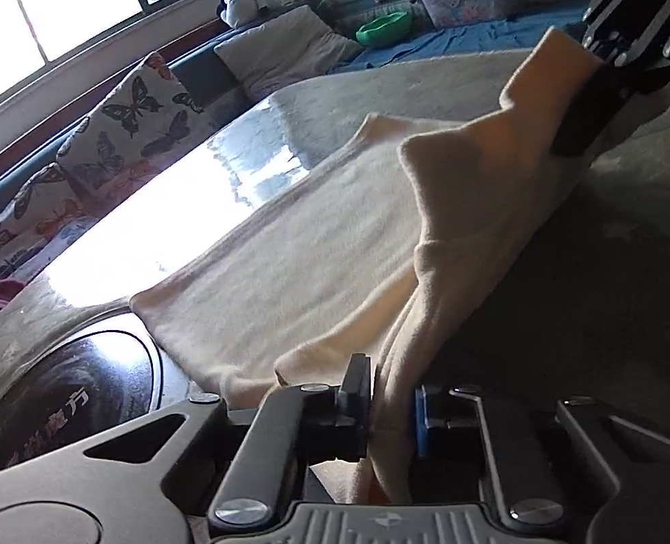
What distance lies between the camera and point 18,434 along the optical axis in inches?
12.58

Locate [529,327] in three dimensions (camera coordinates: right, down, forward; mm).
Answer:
(86, 26, 214)

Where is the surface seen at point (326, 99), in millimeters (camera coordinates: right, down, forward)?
(-14, -228, 646)

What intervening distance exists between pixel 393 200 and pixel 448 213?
0.18m

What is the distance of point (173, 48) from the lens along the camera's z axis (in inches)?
96.30

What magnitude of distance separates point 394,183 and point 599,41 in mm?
195

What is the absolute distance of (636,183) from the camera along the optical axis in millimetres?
257

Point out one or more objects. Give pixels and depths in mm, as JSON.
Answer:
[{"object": "quilted grey table", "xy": [660, 256], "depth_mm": 208}, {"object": "cream cloth", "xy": [320, 256], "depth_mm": 328}]

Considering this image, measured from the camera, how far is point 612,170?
277mm

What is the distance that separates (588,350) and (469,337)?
0.06 metres

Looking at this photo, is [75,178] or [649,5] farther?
[75,178]

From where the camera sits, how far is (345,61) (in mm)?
2121

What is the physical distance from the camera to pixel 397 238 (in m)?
0.31

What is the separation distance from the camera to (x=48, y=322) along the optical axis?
1.474 feet

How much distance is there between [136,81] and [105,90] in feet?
1.79

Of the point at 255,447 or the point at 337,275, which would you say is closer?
the point at 255,447

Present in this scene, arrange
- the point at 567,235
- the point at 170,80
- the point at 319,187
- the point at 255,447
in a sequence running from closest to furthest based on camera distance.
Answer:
the point at 255,447 → the point at 567,235 → the point at 319,187 → the point at 170,80

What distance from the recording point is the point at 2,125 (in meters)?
2.07
